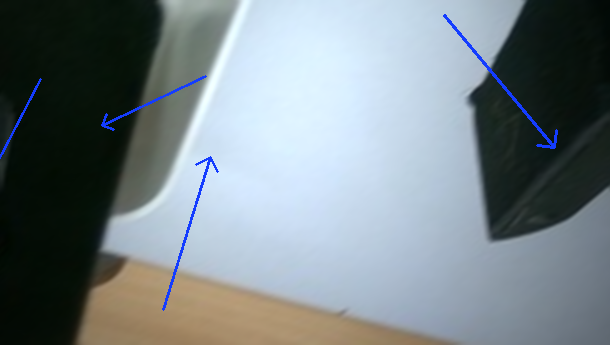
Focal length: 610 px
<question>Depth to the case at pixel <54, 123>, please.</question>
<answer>around 0.184 m</answer>
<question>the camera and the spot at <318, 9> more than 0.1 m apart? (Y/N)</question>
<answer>Y</answer>
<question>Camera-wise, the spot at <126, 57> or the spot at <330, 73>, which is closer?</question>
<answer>the spot at <126, 57></answer>
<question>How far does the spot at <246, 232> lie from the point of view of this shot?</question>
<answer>around 0.322 m</answer>
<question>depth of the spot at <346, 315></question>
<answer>around 0.366 m</answer>
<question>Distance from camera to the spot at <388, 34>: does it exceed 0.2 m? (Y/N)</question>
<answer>Y</answer>
